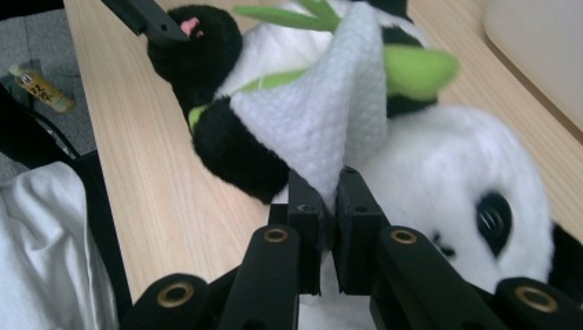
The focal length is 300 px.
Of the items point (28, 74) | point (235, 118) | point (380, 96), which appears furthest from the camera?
point (28, 74)

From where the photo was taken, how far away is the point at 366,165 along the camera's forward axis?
0.366 ft

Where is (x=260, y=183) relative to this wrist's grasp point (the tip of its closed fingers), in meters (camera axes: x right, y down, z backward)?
(-0.023, 0.002, -0.027)

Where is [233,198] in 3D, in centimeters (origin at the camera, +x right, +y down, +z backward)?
(-4.4, 2.5, -22.5)

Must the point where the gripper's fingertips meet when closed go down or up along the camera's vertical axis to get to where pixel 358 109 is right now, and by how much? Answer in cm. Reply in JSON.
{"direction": "up", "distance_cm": 2.4}

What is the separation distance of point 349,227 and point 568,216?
0.711 feet

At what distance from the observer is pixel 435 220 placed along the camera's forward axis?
110 millimetres

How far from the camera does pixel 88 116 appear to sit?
1.068 m

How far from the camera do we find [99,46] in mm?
295

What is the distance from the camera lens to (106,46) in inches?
11.59

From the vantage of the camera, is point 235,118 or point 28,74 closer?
point 235,118

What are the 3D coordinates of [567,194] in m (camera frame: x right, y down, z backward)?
(0.192, 0.021, -0.207)

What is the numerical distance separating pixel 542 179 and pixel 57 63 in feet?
5.056

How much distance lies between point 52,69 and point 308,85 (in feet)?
4.888

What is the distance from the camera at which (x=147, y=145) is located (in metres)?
0.247

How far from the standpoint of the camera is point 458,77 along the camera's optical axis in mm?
250

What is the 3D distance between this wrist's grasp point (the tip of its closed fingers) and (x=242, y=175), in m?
0.040

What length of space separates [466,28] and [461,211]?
234 millimetres

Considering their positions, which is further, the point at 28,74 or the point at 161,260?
the point at 28,74

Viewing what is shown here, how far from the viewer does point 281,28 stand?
15.2 cm

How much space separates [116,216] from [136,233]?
0.022 meters

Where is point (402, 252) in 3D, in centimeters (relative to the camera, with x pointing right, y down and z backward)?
(2.3, 1.8, -6.3)

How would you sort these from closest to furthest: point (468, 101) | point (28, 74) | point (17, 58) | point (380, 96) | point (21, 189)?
point (380, 96) → point (468, 101) → point (21, 189) → point (28, 74) → point (17, 58)

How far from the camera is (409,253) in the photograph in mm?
62

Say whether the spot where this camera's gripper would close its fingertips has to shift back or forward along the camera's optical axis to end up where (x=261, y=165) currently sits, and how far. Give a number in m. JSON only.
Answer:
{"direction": "forward", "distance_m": 0.022}

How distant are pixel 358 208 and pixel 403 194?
0.136 ft

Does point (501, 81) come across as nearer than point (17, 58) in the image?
Yes
